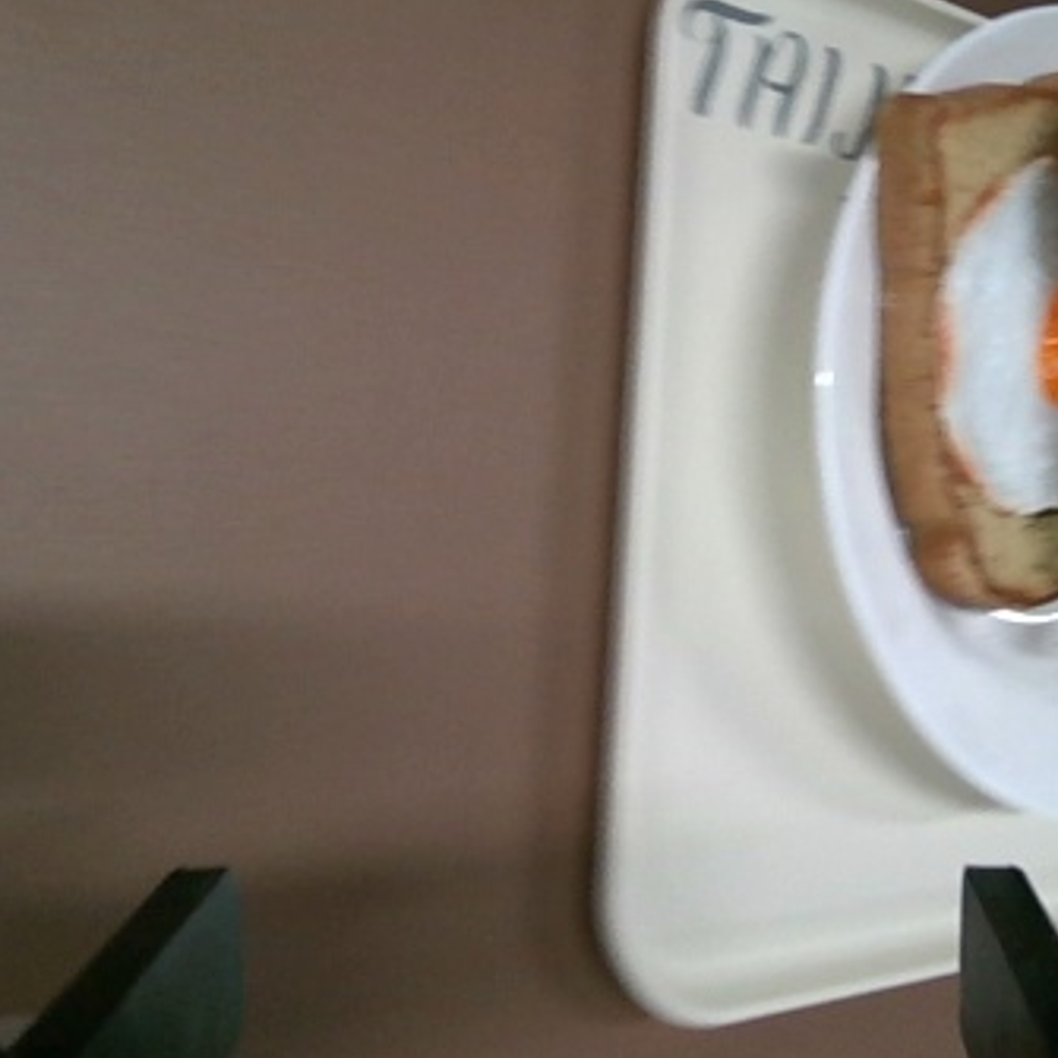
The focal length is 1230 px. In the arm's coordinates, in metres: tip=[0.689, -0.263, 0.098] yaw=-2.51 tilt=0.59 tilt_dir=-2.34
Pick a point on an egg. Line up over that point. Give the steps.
Egg: at (1037, 339)
Going straight down, the gripper lands at: (352, 742)
Error right in the image ≈ 0.157 m
Error up in the image ≈ 0.083 m
Image right, in the arm's axes = (cos(yaw), sin(yaw)) = (cos(-2.51), sin(-2.51)) = (-0.807, -0.590)
Image up, in the arm's axes = (-sin(yaw), cos(yaw)) = (0.590, -0.807)
Move = error right · image right + error up · image up = 0.157 · (-0.807, -0.590) + 0.083 · (0.590, -0.807) = (-0.078, -0.160) m
New position = tip + move = (0.689, -0.263) + (-0.078, -0.160) = (0.611, -0.423) m
Distance to move = √((-0.078)² + (-0.160)²) = 0.178 m
Lined up already (within 0.02 m)? 0.178 ≥ 0.02, so no
